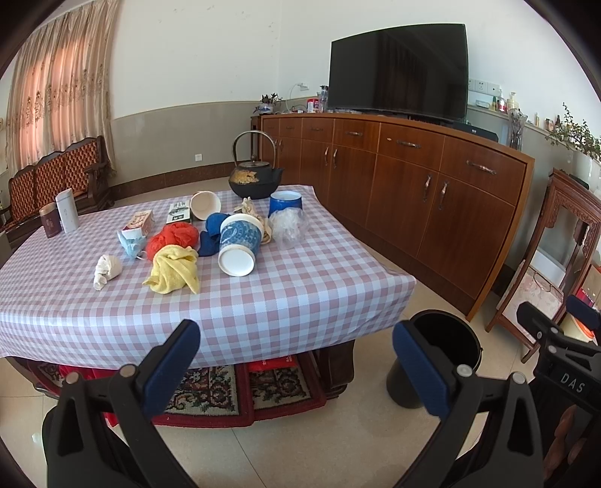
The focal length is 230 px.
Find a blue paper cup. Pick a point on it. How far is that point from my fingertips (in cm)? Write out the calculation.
Where the fingertips would meet: pixel (293, 315), depth ≈ 13.1 cm
Blue paper cup: pixel (240, 229), depth ≈ 33.6 cm
Ahead = object depth - fingertip depth = 33.6 - 13.1 = 20.5 cm
Right of the fingertips ≈ -7.9 cm
Down from the fingertips ≈ -7.4 cm
Straight-line distance = √(ahead² + right² + down²) = √(20.5² + (-7.9)² + (-7.4)²) = 23.2 cm
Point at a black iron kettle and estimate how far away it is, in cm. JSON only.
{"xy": [255, 180], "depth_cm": 57.1}
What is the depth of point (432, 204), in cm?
89.1
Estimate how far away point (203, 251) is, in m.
0.383
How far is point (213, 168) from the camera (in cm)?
257.9
